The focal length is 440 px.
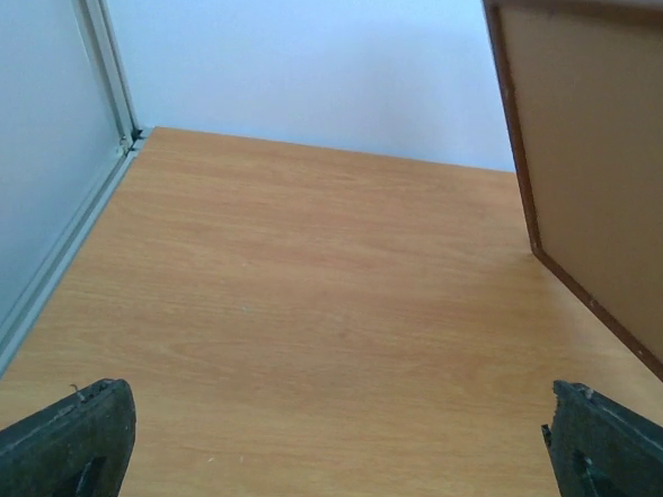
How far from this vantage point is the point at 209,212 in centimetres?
56.0

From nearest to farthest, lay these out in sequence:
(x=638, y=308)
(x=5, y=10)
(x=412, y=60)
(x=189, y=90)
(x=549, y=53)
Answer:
(x=549, y=53)
(x=638, y=308)
(x=5, y=10)
(x=412, y=60)
(x=189, y=90)

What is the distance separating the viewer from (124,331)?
0.441 meters

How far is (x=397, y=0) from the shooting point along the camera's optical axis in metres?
0.509

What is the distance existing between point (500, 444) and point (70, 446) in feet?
1.352

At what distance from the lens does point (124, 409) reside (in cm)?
9.2

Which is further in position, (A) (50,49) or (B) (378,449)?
(A) (50,49)

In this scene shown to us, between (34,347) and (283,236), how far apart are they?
0.280 metres

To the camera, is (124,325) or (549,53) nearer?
(549,53)

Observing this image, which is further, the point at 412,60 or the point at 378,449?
the point at 412,60

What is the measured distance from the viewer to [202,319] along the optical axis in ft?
1.507

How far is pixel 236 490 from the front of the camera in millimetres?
359

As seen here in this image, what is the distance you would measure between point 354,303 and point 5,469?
17.23 inches

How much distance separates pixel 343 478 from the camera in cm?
37.3

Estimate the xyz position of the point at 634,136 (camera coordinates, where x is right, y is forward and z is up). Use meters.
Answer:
(0.194, 0.277, 0.071)

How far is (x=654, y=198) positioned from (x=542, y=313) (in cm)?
24.6

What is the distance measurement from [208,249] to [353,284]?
0.575 ft

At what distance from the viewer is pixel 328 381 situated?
0.428m

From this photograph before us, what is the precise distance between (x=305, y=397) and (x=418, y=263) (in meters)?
0.219

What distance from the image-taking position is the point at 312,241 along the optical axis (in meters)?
0.545

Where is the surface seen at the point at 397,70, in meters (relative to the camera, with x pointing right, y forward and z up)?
(0.086, 0.574, 0.233)

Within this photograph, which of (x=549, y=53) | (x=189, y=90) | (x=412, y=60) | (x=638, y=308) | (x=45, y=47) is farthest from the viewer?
(x=189, y=90)

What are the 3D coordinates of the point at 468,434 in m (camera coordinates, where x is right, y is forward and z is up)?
(0.128, 0.407, -0.174)
